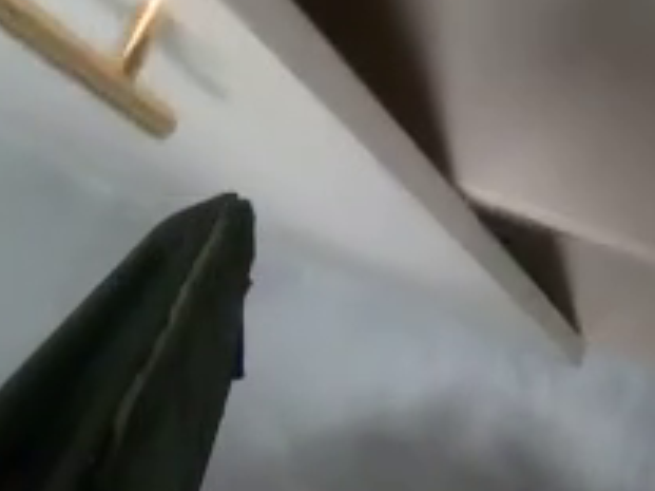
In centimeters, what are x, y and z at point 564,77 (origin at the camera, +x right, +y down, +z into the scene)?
(10.3, -7.4, 44.4)

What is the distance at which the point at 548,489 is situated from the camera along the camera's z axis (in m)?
0.804

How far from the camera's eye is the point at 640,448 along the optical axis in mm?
783

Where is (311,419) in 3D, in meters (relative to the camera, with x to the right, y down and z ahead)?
(-0.010, 0.147, 0.904)

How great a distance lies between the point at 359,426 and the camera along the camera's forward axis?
886mm

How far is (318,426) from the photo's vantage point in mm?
901

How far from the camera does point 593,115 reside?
1.415 feet

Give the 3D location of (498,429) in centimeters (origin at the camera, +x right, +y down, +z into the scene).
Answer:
(13.8, 14.9, 83.5)

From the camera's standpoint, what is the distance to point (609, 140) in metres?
0.425

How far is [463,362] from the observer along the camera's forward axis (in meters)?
0.863

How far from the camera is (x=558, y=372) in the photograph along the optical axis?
0.830m

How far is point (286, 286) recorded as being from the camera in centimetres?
95.0
